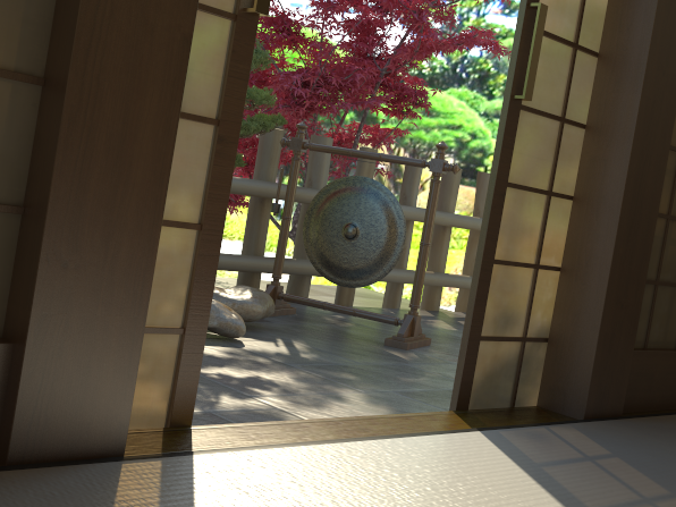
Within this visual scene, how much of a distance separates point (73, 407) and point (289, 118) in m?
5.44

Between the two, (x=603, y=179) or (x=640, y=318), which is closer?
(x=603, y=179)

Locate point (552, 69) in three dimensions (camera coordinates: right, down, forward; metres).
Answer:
(0.70, -0.60, 3.27)

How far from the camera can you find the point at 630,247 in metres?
3.39

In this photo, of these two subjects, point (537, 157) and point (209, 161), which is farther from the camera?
point (537, 157)

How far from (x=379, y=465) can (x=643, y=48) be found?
1.77 meters

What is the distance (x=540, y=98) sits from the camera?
128 inches

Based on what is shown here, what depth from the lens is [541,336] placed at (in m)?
3.47

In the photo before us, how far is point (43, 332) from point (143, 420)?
51 cm

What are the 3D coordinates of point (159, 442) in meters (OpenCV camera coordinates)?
(-0.40, 0.42, 2.26)

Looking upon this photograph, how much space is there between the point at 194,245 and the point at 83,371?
490 millimetres

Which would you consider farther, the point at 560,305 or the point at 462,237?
the point at 462,237

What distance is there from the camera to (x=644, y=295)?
12.2ft

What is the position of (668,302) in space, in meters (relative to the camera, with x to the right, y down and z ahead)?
(1.27, 0.19, 3.84)

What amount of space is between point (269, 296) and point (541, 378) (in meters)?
1.78

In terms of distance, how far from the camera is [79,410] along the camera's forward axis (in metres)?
2.00

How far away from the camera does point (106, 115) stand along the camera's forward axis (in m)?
1.94

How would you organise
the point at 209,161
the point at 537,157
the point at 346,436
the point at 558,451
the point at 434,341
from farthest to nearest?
the point at 434,341 > the point at 537,157 > the point at 558,451 > the point at 346,436 > the point at 209,161

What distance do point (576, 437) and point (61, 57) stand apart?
1916mm

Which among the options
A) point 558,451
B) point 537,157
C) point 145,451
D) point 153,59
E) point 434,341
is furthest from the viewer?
point 434,341

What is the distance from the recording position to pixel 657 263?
12.2 ft

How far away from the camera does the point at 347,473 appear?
2.23m

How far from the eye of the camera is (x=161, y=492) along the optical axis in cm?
189
